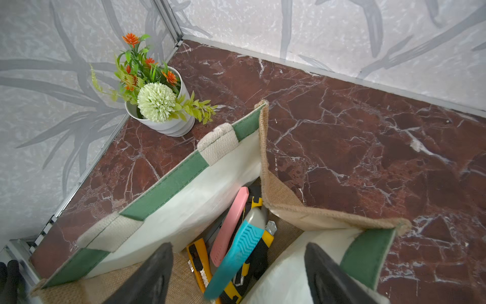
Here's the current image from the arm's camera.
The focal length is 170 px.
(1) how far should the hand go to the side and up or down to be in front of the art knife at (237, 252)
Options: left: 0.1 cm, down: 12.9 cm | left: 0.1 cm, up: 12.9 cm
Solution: left: 0.1 cm, down: 12.9 cm
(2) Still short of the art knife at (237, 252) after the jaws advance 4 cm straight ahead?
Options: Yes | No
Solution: Yes
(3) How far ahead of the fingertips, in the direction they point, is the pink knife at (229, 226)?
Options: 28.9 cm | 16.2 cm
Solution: 16.2 cm
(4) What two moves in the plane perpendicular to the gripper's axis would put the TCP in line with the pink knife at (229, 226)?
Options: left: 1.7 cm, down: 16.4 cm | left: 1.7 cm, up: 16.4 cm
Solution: left: 1.7 cm, down: 16.4 cm
